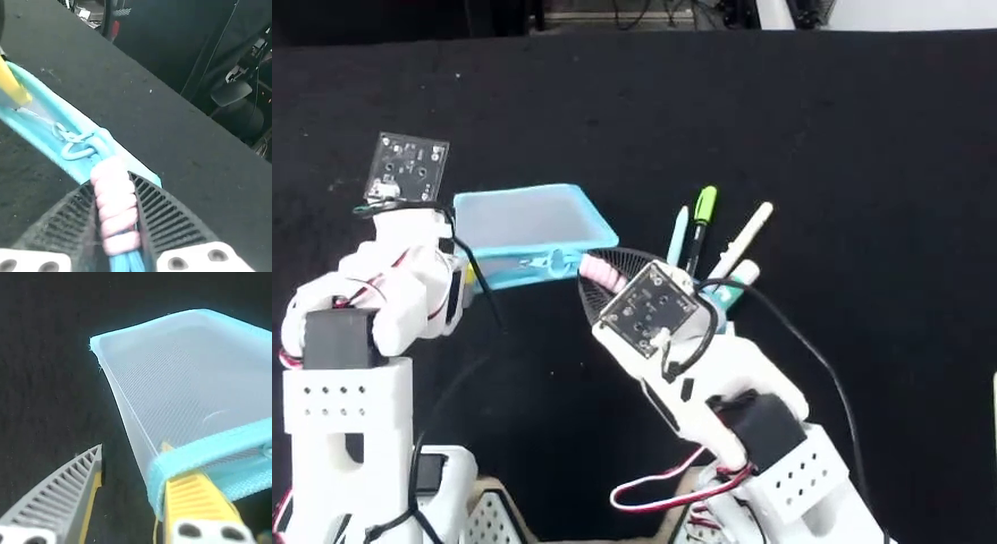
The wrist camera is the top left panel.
Judging from the image, the ridged pink grip at pixel (112, 212) is about 4 cm long.
